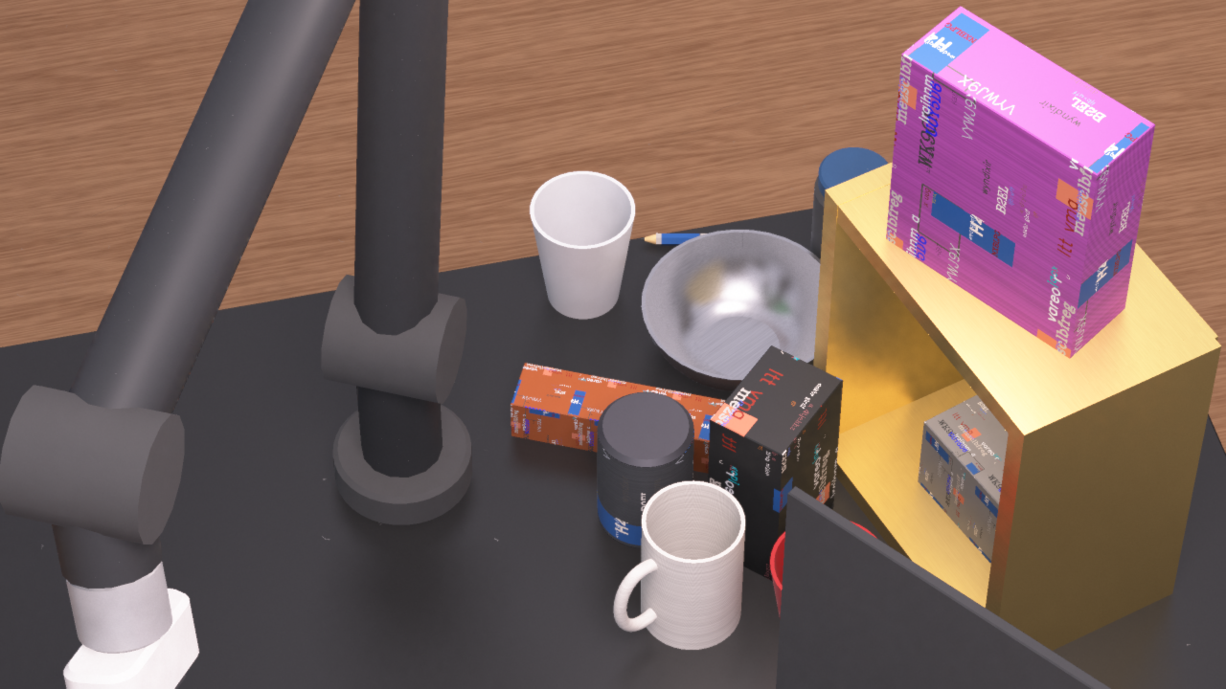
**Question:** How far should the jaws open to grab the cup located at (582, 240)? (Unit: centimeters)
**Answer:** 8 cm

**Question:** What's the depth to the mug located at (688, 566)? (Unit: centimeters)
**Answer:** 270 cm

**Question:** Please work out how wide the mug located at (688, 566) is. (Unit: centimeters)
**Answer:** 8 cm

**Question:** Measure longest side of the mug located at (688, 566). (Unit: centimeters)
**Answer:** 13 cm

